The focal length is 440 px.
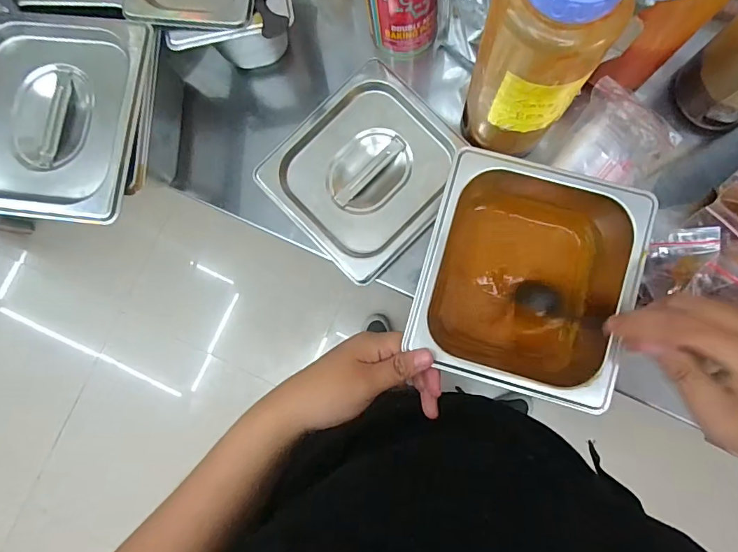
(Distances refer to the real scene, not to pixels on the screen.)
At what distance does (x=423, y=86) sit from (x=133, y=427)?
5.457 feet

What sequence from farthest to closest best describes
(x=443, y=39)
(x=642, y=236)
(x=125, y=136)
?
(x=443, y=39), (x=125, y=136), (x=642, y=236)

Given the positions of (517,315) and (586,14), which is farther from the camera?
(517,315)

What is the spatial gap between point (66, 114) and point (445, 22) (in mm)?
354

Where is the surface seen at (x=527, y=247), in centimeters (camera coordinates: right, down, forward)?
(15.3, -2.8, 41.6)

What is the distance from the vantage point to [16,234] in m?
1.339

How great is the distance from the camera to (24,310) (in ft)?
4.693

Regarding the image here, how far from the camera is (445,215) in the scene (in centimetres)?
34.2

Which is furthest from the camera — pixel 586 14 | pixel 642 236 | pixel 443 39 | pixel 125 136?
pixel 443 39

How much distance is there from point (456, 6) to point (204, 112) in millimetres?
289

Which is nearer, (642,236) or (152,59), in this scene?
(642,236)

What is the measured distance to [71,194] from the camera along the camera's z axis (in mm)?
377

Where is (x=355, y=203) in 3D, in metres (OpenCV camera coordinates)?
(-0.012, -0.074, 0.444)

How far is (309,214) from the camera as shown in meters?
0.436

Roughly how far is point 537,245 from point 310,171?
0.232 meters

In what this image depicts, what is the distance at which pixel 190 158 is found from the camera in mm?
501

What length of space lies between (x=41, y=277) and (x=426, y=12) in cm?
155.5

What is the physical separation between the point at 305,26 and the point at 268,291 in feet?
4.243

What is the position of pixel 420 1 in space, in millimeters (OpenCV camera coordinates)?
(47, -247, 383)

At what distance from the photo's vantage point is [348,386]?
0.327 meters

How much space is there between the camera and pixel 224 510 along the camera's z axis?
1.013ft

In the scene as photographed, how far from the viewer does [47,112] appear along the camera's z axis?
0.389 m

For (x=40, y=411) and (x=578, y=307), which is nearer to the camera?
(x=578, y=307)
